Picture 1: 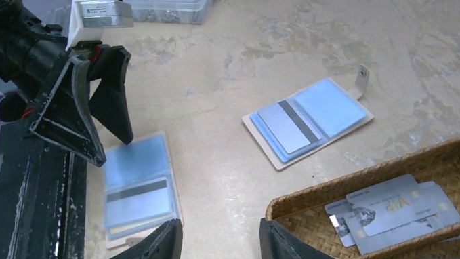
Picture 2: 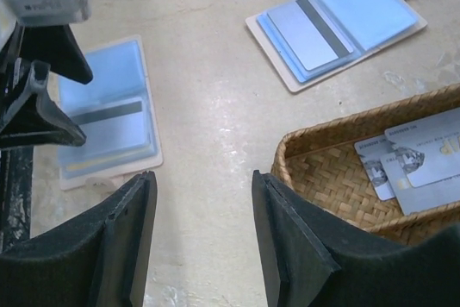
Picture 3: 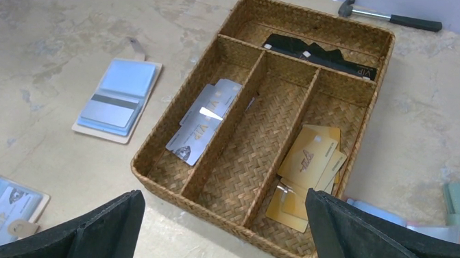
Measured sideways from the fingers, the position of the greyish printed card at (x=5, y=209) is 326 millimetres left.
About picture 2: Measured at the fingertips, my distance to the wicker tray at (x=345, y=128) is 190 millimetres.
